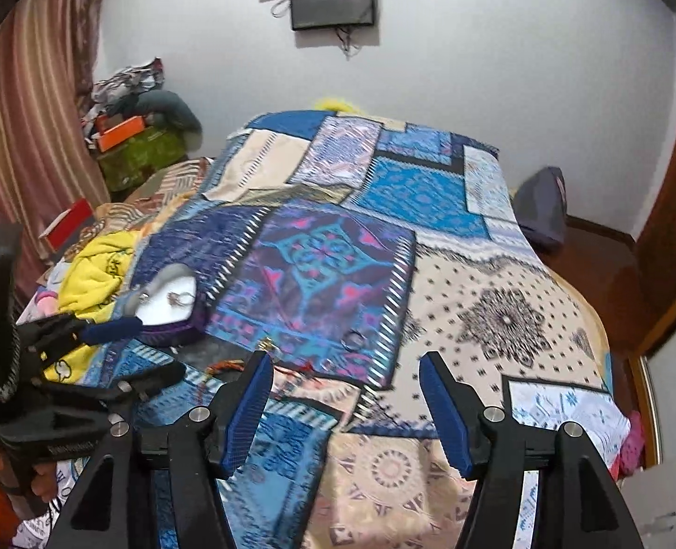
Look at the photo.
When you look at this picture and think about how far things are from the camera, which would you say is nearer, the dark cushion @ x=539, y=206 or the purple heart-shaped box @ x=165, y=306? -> purple heart-shaped box
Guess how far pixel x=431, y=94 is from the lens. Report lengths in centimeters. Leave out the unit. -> 115.6
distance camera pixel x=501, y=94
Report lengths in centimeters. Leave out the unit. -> 103.7
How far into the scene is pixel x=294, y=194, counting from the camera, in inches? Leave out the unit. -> 19.2
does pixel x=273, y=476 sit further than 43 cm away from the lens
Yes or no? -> No.
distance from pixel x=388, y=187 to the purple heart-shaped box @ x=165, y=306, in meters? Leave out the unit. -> 0.495
